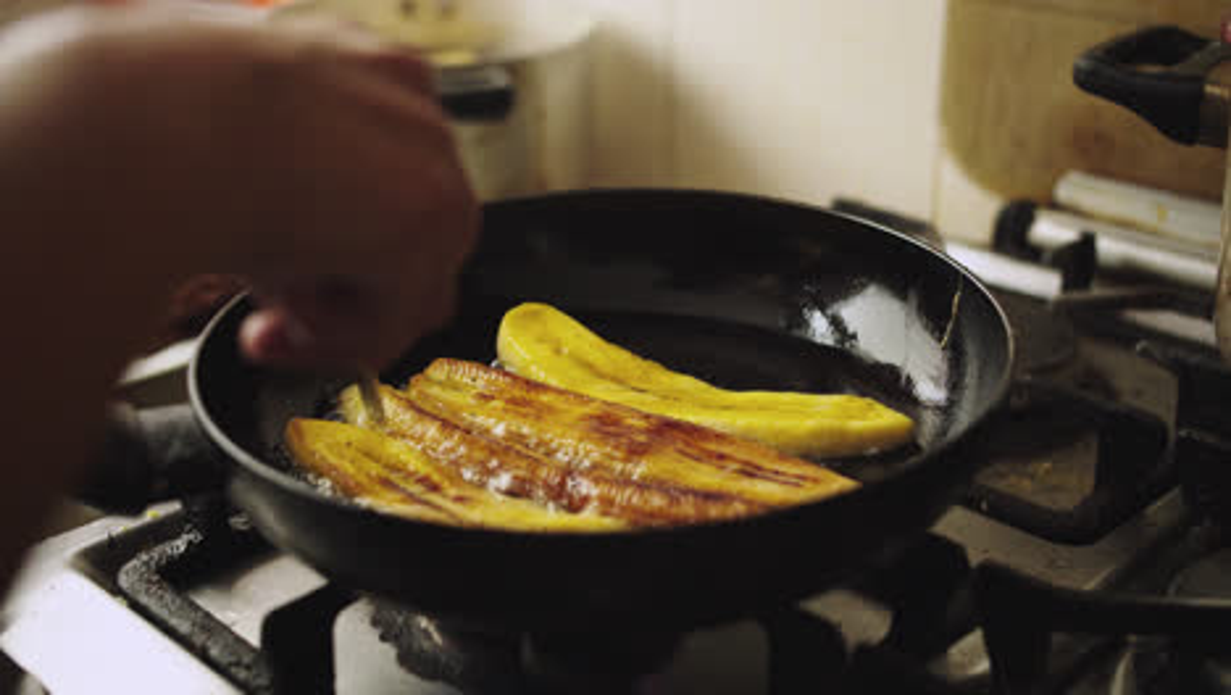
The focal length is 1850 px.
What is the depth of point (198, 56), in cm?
47.0
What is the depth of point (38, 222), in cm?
44.6
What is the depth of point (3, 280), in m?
0.444
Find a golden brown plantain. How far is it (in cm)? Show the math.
Pixel: (614, 435)
Edges: (409, 388), (850, 488)
Apparent span = √((850 - 409)² + (488 - 388)²) = 452 px
Actual span ≈ 16.0 cm
Depth = focal length × actual span / apparent span = 1850 × 16.0 / 452 = 65.5 cm
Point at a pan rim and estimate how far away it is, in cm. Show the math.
Pixel: (614, 535)
Edges: (211, 433), (1008, 354)
Apparent span = √((1008 - 211)² + (433 - 354)²) = 801 px
Actual span ≈ 23.8 cm
Depth = focal length × actual span / apparent span = 1850 × 23.8 / 801 = 55.0 cm
